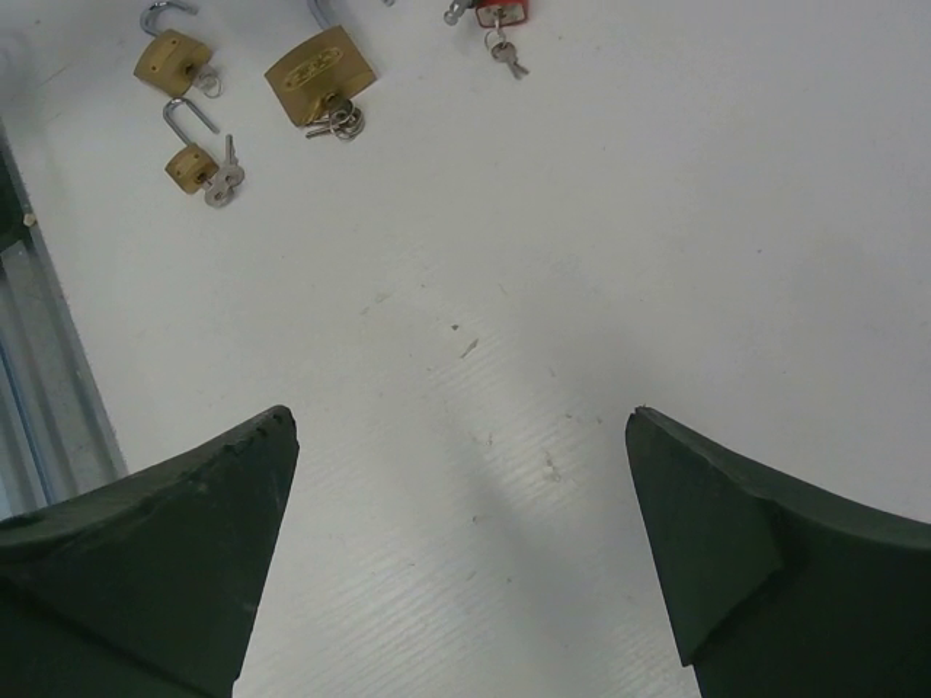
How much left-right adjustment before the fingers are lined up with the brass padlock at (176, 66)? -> 9 inches left
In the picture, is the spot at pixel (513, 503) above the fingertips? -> no
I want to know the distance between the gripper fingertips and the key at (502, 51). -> 13 inches
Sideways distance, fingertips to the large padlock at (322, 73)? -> 4 inches left
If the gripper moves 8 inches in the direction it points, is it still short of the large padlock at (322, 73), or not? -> yes
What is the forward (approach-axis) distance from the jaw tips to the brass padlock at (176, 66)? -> 14 inches
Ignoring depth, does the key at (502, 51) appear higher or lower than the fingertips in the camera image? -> higher
